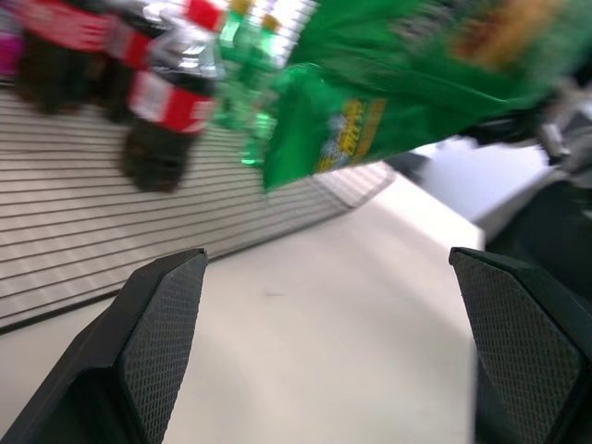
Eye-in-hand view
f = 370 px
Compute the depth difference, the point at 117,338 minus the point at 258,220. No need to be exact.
Close to -30 cm.
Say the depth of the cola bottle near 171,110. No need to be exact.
Maybe 27 cm.
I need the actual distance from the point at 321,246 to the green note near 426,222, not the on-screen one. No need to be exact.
I can't spot any green note.
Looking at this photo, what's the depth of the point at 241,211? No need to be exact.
Depth: 35 cm.
